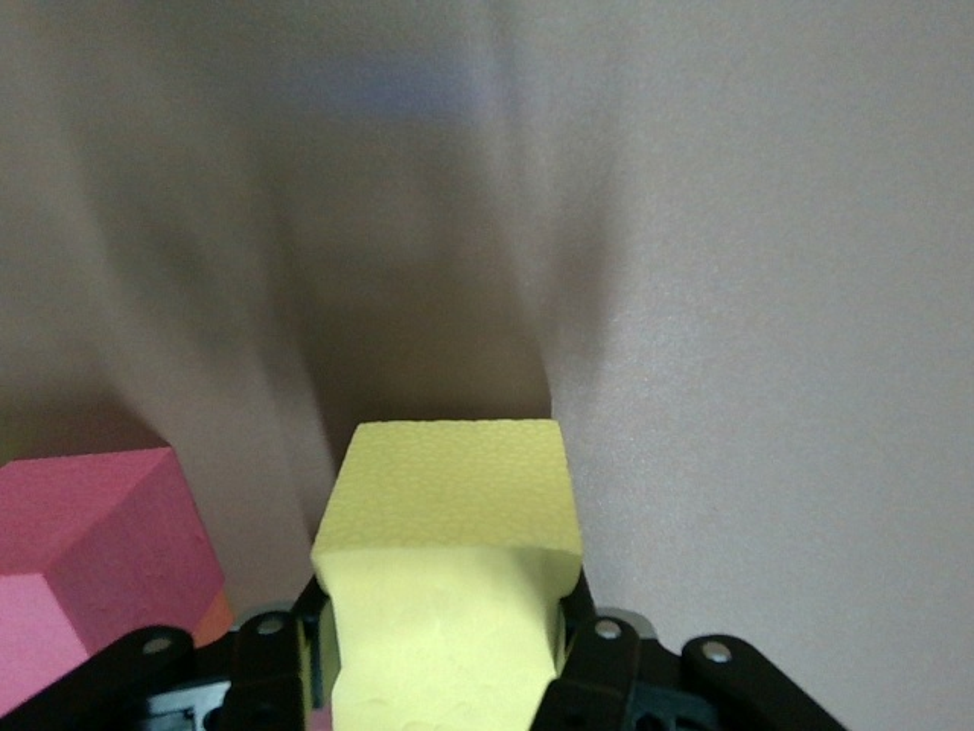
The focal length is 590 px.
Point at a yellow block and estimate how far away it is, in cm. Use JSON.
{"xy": [448, 552], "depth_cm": 12.4}
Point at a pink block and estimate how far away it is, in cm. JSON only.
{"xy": [107, 555], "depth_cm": 16.2}
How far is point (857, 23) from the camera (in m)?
0.137
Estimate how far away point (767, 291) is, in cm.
16.4
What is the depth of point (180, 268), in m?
0.168
